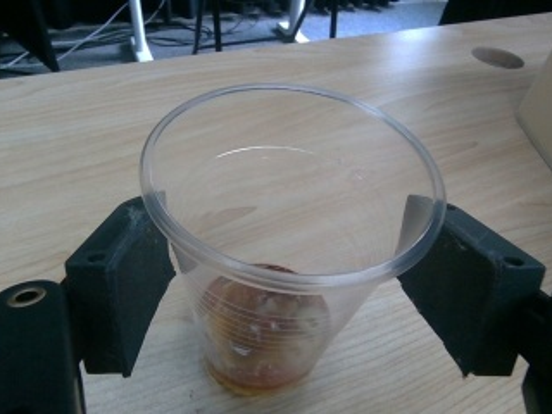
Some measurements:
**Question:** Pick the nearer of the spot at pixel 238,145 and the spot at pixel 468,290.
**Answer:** Looks like the spot at pixel 468,290.

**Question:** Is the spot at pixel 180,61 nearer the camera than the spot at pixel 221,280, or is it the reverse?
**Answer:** The closer one is the spot at pixel 221,280.

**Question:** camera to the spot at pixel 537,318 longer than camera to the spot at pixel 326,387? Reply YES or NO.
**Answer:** NO

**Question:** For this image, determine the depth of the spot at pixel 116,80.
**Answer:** The camera is 29.3 cm from the spot at pixel 116,80.

